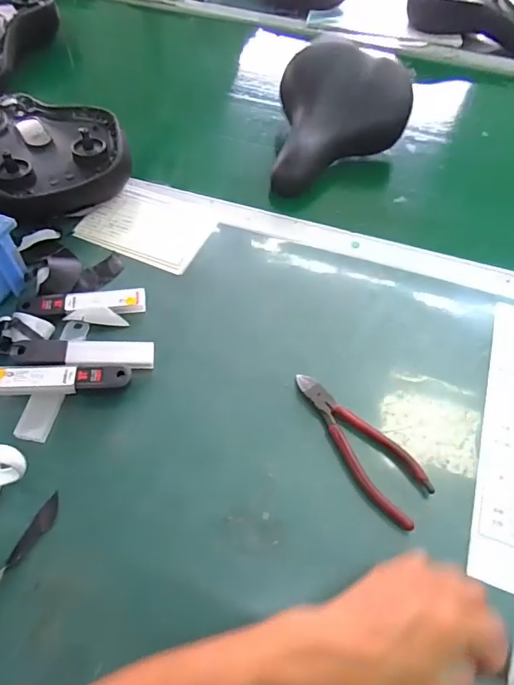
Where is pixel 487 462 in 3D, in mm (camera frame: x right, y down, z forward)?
(208, 108, 417)

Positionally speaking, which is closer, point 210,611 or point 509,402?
point 210,611

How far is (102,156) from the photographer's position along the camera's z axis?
565 mm

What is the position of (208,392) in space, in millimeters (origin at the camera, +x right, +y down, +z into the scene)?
(-47, 49, 447)

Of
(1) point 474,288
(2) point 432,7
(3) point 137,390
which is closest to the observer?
(3) point 137,390

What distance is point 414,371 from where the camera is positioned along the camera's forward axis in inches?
18.36

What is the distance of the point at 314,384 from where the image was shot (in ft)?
1.453

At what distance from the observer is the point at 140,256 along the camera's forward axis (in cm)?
54.1

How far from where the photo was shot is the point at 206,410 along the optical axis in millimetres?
435

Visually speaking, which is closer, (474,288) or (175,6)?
(474,288)

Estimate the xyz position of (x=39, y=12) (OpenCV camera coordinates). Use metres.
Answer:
(-0.375, -0.567, 0.794)

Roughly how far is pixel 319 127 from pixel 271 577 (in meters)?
0.548

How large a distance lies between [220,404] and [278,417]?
5.7 centimetres

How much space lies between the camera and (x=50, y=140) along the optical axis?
0.590m

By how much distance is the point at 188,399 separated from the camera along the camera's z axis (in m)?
0.440

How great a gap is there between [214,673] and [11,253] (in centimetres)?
41.6

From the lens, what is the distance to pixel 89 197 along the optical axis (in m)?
0.570

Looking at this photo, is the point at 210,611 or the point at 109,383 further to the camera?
the point at 109,383

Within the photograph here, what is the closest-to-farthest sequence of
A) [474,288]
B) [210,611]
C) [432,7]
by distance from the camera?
[210,611] → [474,288] → [432,7]

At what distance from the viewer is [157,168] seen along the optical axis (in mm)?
1014

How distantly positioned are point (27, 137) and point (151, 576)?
21.24 inches

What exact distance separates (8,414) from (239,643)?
279 mm

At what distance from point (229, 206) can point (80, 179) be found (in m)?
0.185
